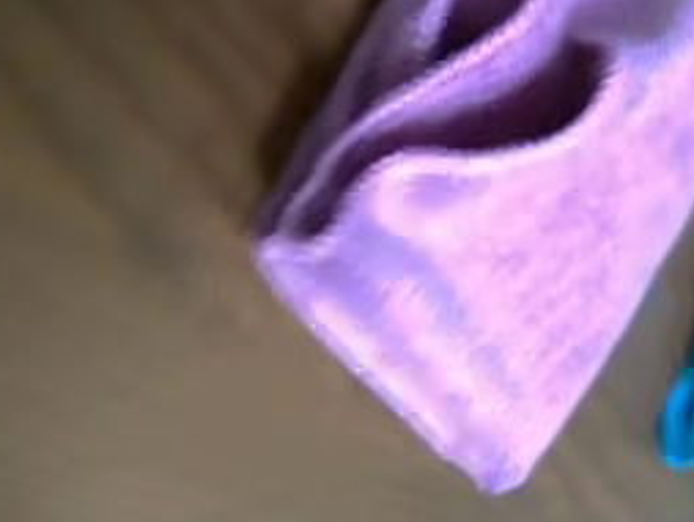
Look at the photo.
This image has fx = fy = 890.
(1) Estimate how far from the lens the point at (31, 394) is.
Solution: approximately 161 mm
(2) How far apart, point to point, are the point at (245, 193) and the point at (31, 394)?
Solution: approximately 63 mm
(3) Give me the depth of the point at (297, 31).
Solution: approximately 197 mm
